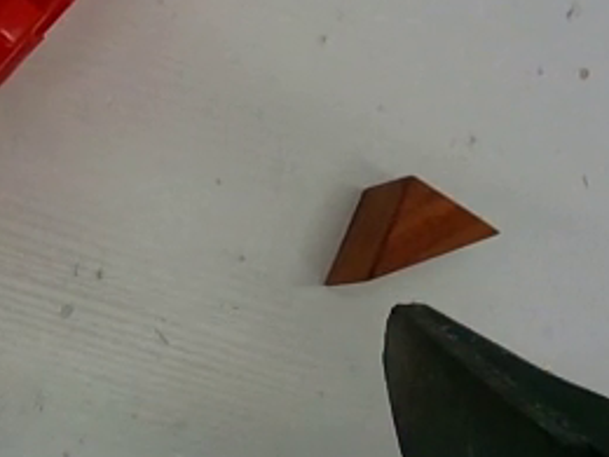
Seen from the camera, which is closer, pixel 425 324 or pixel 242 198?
pixel 425 324

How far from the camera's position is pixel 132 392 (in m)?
0.295

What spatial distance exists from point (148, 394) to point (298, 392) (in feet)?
0.185

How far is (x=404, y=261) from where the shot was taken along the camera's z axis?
0.321 metres

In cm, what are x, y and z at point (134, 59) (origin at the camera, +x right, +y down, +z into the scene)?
(-5.9, -5.8, 31.0)

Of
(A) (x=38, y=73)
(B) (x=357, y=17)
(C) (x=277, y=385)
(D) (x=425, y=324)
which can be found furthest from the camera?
(B) (x=357, y=17)

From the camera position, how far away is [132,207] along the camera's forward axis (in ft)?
0.994

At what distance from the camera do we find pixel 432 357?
0.131 m

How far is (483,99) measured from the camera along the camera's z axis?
1.264 ft

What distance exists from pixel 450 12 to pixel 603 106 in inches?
3.33

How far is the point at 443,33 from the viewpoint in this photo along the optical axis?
379mm

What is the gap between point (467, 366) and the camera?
119mm

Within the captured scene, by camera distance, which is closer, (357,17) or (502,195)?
(357,17)

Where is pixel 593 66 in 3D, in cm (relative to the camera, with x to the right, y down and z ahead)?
(12.3, -7.0, 41.8)

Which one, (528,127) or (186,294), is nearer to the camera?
(186,294)

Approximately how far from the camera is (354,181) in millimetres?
349

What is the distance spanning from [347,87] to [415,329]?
0.223 m

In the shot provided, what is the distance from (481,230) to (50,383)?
160mm

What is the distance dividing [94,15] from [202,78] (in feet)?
0.144

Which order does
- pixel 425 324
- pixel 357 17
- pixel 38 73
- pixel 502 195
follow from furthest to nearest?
pixel 502 195, pixel 357 17, pixel 38 73, pixel 425 324

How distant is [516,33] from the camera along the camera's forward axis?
39.8 cm

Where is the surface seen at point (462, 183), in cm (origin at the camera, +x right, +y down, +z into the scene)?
(6.1, -1.8, 37.5)

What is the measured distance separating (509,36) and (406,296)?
12.3cm
